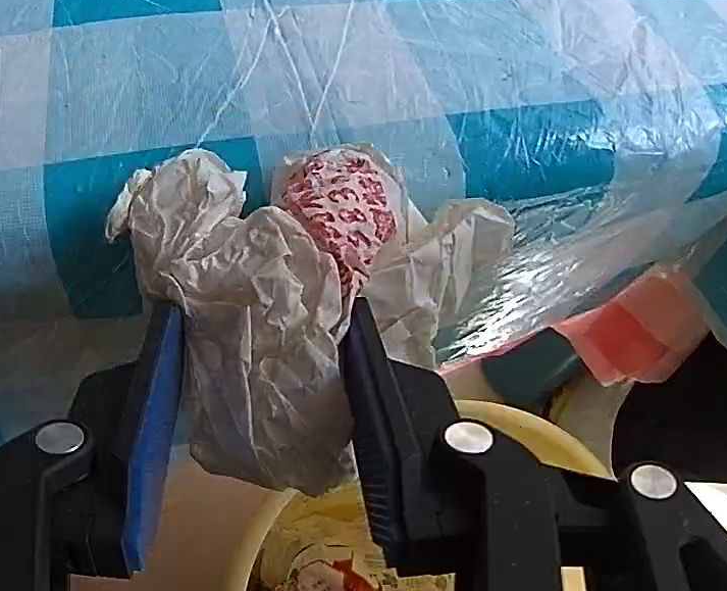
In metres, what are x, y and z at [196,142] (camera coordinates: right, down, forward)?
(-0.042, -0.038, 0.150)

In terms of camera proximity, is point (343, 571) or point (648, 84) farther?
point (343, 571)

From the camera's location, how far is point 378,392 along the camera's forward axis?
94 millimetres

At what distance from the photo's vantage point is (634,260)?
0.264 m

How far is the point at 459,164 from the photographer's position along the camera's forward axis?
0.167 metres

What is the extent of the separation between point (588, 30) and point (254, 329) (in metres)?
0.172

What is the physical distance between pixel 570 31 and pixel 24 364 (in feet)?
0.720

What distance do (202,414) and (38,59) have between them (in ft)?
0.386

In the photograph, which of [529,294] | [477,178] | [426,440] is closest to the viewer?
[426,440]

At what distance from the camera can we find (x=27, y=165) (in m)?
0.138

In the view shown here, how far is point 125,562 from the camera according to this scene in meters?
0.069

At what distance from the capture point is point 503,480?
0.076 metres

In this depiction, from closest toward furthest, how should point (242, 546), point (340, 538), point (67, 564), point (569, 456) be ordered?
point (67, 564) < point (242, 546) < point (569, 456) < point (340, 538)

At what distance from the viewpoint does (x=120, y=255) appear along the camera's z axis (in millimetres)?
146

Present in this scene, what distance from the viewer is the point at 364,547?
18.35 inches

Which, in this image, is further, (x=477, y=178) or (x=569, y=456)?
(x=569, y=456)

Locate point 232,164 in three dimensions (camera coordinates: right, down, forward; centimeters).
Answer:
(-3.2, -3.2, 15.0)

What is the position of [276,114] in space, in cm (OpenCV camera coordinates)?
(-2.3, -4.8, 16.0)

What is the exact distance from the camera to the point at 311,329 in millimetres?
110

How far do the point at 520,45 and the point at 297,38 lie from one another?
76mm

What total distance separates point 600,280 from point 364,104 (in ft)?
0.517

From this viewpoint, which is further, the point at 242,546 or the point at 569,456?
the point at 569,456

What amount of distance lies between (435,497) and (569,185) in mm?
128
